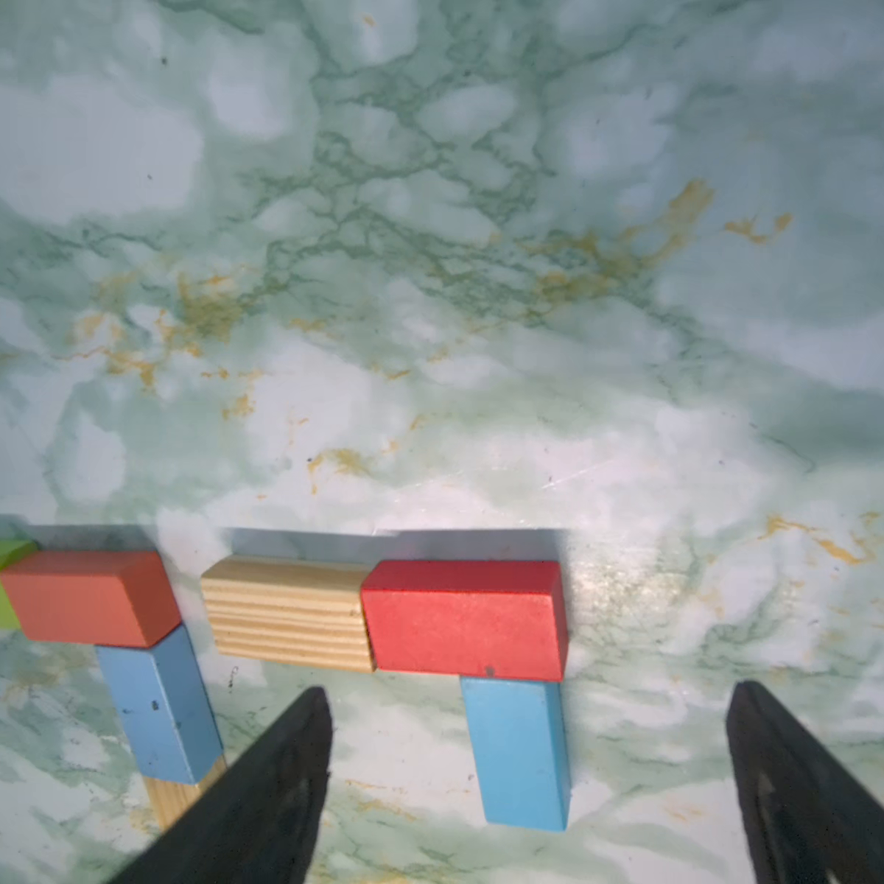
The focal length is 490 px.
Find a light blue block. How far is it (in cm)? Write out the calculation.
Location: (516, 751)
Opposite edges: (474, 757), (566, 749)
Size in the image = √((566 - 474)² + (757 - 749)²) = 92 px
Real size ≈ 3.0 cm
Distance from the camera = focal length · real size / size in the image = 490 · 3.0 / 92 = 16.0 cm
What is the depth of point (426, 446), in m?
0.15
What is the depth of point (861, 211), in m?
0.11
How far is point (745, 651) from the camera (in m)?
0.14
